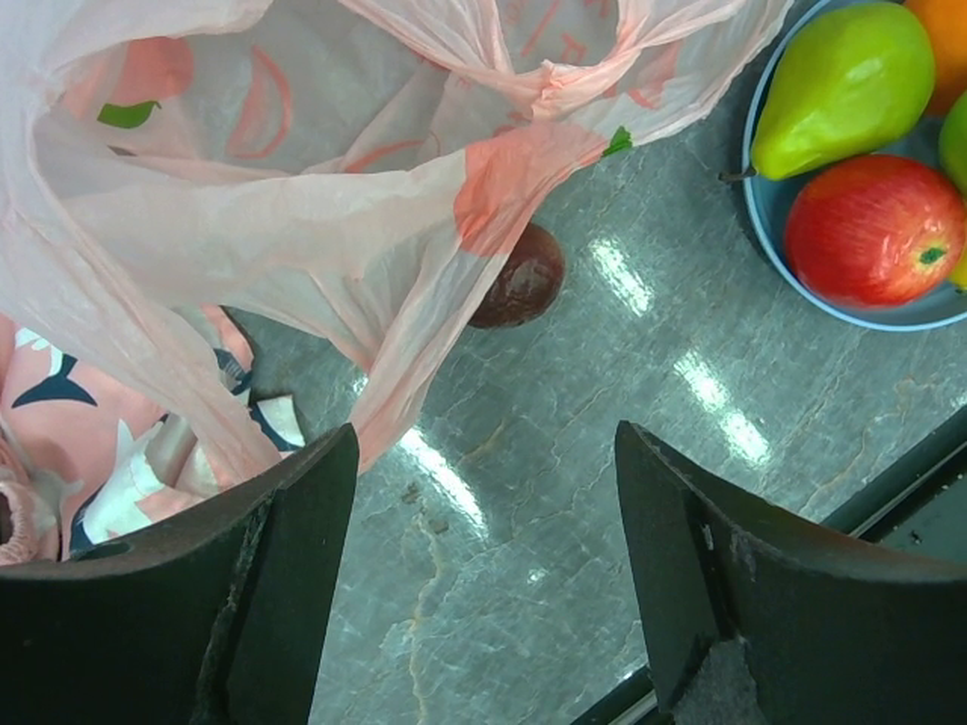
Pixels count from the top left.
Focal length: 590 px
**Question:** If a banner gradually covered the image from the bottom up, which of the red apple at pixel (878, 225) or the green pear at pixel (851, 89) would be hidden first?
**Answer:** the red apple

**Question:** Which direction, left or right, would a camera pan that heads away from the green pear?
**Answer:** left

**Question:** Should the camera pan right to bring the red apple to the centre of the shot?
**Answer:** yes

